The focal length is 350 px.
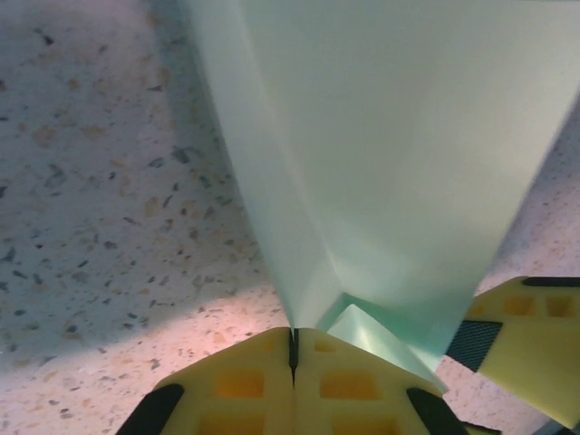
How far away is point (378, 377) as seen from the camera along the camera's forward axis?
0.218 feet

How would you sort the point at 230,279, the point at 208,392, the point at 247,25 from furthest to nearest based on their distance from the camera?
1. the point at 230,279
2. the point at 247,25
3. the point at 208,392

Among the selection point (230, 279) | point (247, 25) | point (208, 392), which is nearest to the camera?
point (208, 392)

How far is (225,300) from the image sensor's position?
107 millimetres

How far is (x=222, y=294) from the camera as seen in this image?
106 millimetres

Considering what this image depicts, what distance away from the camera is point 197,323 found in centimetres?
10.5

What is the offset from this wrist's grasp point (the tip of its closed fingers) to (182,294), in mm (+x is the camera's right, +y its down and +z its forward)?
(-32, -12, 7)

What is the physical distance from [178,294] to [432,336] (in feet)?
0.310

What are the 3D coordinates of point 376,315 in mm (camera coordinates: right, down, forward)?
(32, 37, 131)

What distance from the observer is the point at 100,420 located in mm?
99

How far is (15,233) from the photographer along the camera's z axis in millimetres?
75

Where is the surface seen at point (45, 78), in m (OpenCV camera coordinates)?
(-0.049, -0.028, 0.070)

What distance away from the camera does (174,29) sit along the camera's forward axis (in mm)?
78

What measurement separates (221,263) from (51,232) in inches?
1.68

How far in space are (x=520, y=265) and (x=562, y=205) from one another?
1.67 inches

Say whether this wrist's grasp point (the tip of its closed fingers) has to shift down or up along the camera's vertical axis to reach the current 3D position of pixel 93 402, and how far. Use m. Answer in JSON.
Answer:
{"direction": "down", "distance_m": 0.017}

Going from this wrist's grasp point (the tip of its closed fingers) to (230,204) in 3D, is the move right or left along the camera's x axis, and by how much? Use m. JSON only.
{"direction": "left", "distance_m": 0.018}

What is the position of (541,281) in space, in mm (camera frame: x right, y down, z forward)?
(94, 24, 131)

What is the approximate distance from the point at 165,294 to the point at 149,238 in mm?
17

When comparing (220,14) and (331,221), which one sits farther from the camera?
(331,221)

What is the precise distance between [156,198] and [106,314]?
0.108 feet

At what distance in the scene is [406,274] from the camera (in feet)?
0.400

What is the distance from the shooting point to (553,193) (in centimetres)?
19.0

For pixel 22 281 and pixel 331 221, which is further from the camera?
pixel 331 221

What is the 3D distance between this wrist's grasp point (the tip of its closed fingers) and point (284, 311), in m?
0.027

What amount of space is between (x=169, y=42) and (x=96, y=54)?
0.050 feet

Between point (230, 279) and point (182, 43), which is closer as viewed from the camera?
point (182, 43)
